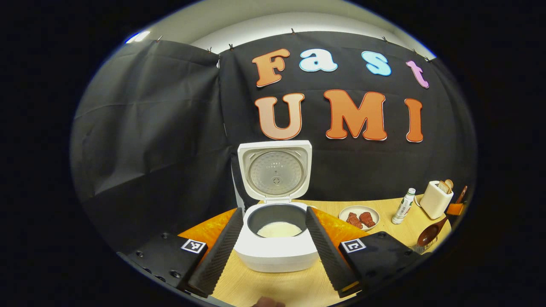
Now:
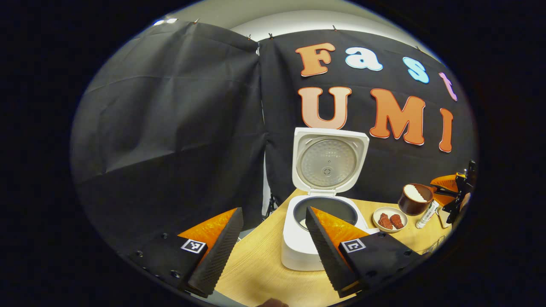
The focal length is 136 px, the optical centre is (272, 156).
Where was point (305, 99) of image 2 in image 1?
[261, 110]
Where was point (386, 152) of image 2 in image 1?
[346, 152]
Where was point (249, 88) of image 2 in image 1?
[209, 103]
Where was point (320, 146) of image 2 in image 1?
[264, 159]
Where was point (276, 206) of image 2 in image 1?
hidden
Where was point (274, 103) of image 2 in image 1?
[234, 116]
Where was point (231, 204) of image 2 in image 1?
[206, 217]
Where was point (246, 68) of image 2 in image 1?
[205, 84]
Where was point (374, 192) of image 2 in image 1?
[341, 191]
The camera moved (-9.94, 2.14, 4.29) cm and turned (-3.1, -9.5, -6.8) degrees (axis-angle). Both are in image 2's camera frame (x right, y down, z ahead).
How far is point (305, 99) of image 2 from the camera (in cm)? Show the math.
In image 1: (261, 110)
Lens distortion: too large to triangulate
Depth ≈ 80.5 cm
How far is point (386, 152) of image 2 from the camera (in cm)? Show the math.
In image 1: (346, 152)
Lens distortion: too large to triangulate
Depth ≈ 53.9 cm
